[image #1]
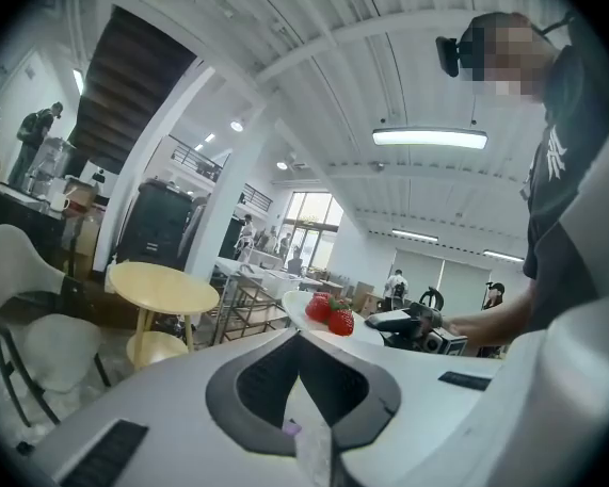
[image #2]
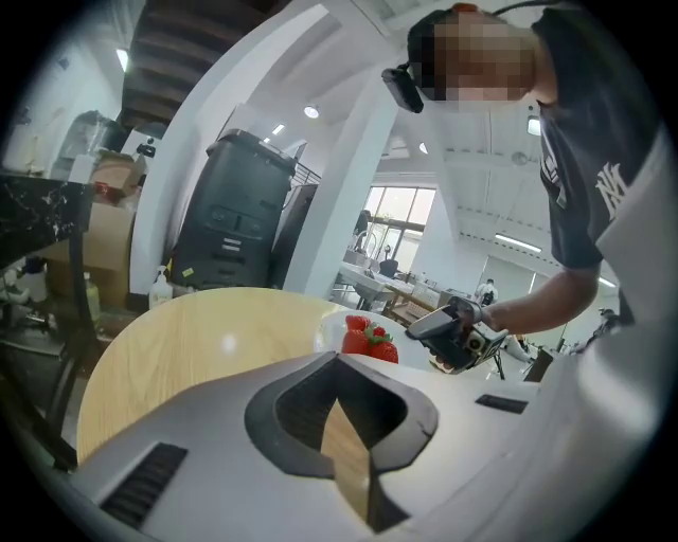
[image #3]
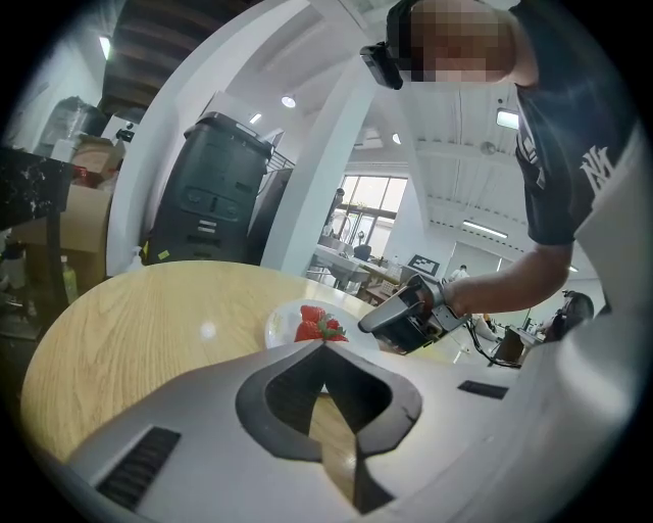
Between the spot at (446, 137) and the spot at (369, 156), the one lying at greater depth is the spot at (369, 156).
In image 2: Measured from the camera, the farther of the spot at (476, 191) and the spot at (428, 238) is the spot at (428, 238).
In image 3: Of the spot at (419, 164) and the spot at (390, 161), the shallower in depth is the spot at (419, 164).
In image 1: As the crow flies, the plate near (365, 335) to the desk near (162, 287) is 0.85 m.
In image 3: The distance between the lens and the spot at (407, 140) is 1.64 m.
